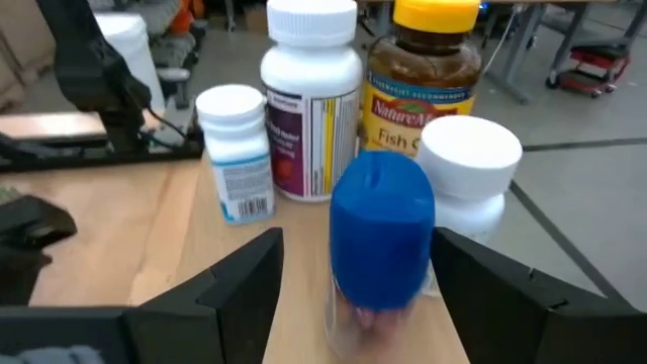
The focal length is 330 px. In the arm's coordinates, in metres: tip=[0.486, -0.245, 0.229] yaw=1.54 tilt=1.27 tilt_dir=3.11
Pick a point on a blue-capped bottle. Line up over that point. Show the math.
Blue-capped bottle: pixel (382, 228)
Where the gripper would land: (354, 252)
Offset right in the picture ≈ 0.009 m
Offset up in the picture ≈ 0.003 m
Picture right, in the arm's axes = (cos(yaw), sin(yaw)) = (cos(1.54), sin(1.54)) = (0.031, 1.000)
Picture up, in the arm's axes = (-sin(yaw), cos(yaw)) = (-1.000, 0.031)
Move = offset right × picture right + offset up × picture up = 0.009 × (0.031, 1.000) + 0.003 × (-1.000, 0.031) = (-0.003, 0.009) m
New position = tip + move = (0.486, -0.245) + (-0.003, 0.009) = (0.483, -0.236) m
Length of the move = √((-0.003)² + 0.009²) = 0.009 m
Lined up to begin with (within 0.02 m)? 0.009 < 0.02, so yes
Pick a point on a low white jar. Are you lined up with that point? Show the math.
Low white jar: pixel (467, 166)
Where the gripper would land: (354, 252)
Offset right in the picture ≈ 0.048 m
Offset up in the picture ≈ 0.037 m
Picture right, in the arm's axes = (cos(yaw), sin(yaw)) = (cos(1.54), sin(1.54)) = (0.031, 1.000)
Picture up, in the arm's axes = (-sin(yaw), cos(yaw)) = (-1.000, 0.031)
Move = offset right × picture right + offset up × picture up = 0.048 × (0.031, 1.000) + 0.037 × (-1.000, 0.031) = (-0.036, 0.049) m
New position = tip + move = (0.486, -0.245) + (-0.036, 0.049) = (0.450, -0.196) m
Length of the move = √((-0.036)² + 0.049²) = 0.061 m
Lined up (within 0.02 m)? 0.061 ≥ 0.02, so no
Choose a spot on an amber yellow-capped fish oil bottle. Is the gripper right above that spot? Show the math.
Amber yellow-capped fish oil bottle: pixel (425, 75)
Where the gripper would land: (354, 252)
Offset right in the picture ≈ 0.046 m
Offset up in the picture ≈ 0.112 m
Picture right, in the arm's axes = (cos(yaw), sin(yaw)) = (cos(1.54), sin(1.54)) = (0.031, 1.000)
Picture up, in the arm's axes = (-sin(yaw), cos(yaw)) = (-1.000, 0.031)
Move = offset right × picture right + offset up × picture up = 0.046 × (0.031, 1.000) + 0.112 × (-1.000, 0.031) = (-0.111, 0.049) m
New position = tip + move = (0.486, -0.245) + (-0.111, 0.049) = (0.375, -0.196) m
Length of the move = √((-0.111)² + 0.049²) = 0.121 m
Lined up (within 0.02 m)? 0.121 ≥ 0.02, so no
